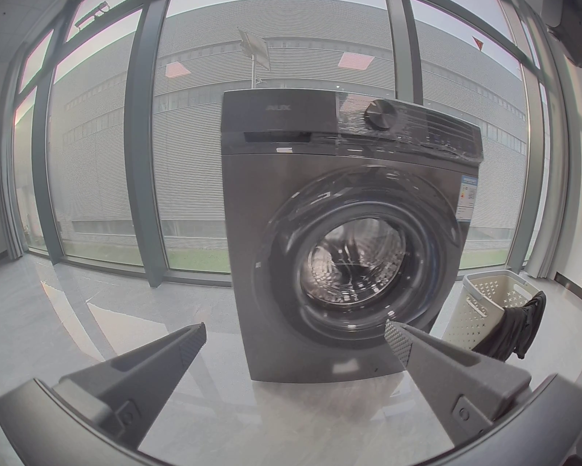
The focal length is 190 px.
Pixel <356, 211> has a depth from the camera of 362 millimeters.
The vector from pixel <339, 139> to pixel <201, 242> has a length of 1048 millimeters.
The z-distance from the camera to pixel <201, 242> is 1106 millimeters.
Going straight from pixel <154, 284> to pixel <132, 292> covers 166 millimeters.
